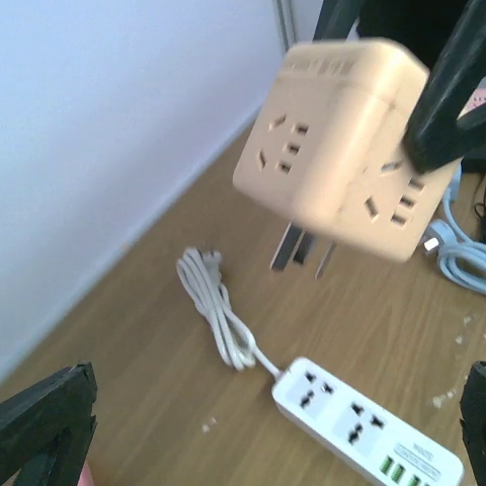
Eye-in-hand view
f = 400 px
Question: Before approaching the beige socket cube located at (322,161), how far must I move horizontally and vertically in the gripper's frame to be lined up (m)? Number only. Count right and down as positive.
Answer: (0.013, -0.045)

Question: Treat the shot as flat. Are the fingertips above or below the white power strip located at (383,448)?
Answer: above

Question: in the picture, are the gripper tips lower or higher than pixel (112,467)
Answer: higher

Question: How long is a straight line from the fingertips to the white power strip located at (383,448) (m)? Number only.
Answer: 0.261

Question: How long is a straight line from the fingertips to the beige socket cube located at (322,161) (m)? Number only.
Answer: 0.063

